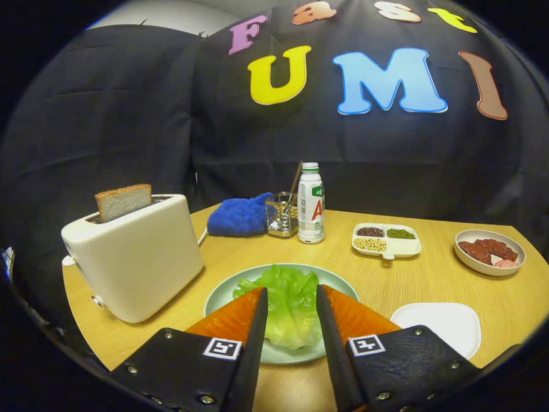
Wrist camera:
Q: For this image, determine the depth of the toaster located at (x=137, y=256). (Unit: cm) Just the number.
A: 21.4
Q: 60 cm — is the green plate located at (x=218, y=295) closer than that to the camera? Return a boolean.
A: True
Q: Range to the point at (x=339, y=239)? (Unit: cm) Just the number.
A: 48.4
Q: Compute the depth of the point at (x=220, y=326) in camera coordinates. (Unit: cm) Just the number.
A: 8.7
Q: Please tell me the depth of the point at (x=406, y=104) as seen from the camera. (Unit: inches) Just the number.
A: 17.5
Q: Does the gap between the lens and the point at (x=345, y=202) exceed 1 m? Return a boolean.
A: False
